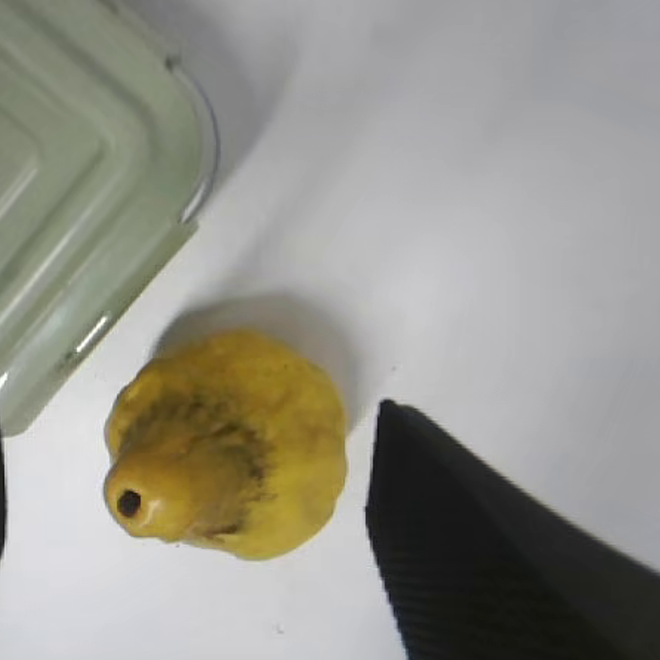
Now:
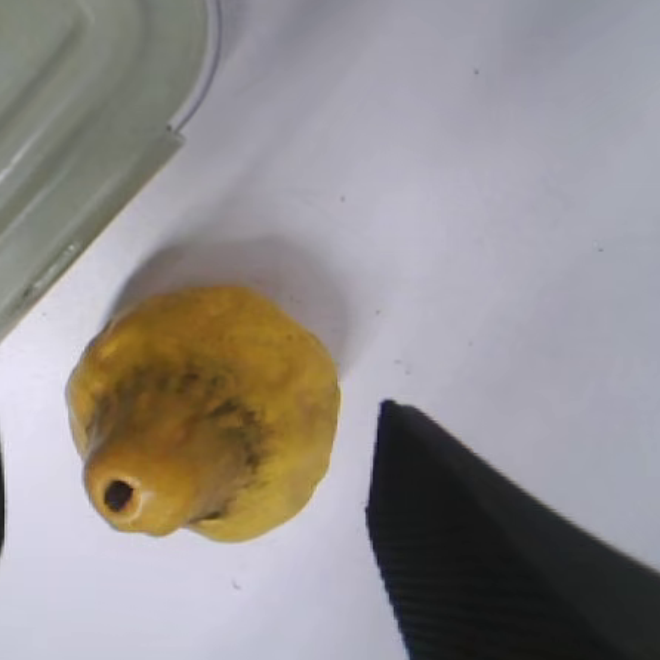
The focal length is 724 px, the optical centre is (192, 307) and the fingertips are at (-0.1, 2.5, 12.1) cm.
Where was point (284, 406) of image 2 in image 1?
[283, 424]
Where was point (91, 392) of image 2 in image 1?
[118, 429]
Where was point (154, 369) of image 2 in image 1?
[167, 402]
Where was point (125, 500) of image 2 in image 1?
[135, 507]
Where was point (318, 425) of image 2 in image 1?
[322, 442]
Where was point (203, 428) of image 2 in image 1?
[205, 445]
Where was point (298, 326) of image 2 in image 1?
[297, 357]
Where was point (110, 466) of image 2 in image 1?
[120, 478]
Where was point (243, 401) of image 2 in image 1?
[244, 422]
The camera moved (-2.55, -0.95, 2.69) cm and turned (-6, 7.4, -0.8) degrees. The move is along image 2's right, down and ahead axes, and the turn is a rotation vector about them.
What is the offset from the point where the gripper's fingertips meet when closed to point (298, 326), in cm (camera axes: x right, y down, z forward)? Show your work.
Match in image 1: (297, 357)
Lens distortion: small
Corrected for the turn = (297, 357) rotated by (6, -7.4, 0.8) degrees = (202, 282)
Disparity in x = 202 − 298 = -96 px
Pixels from centre = 202 − 192 = 10 px
Depth = (focal length × move right − pixels from centre × move ahead) / disparity = (724 × (-2.55) − 10 × 2.69) / (-96) = (-1846.2 − 26.9) / (-96) = -1873.1 / (-96) = 19.5 cm
Right of the camera = (x − centre x) × depth / focal length = (298 − 192) × 19.5 / 724 = 2.9 cm
Down from the camera = (y − centre y) × depth / focal length = (326 − 307) × 19.5 / 724 = 0.5 cm
Offset = (right, down, depth) − fingertips = (2.9, 0.5, 19.5) − (-0.1, 2.5, 12.1) = (3.0, -2.0, 7.4) cm
Between the fingers? no
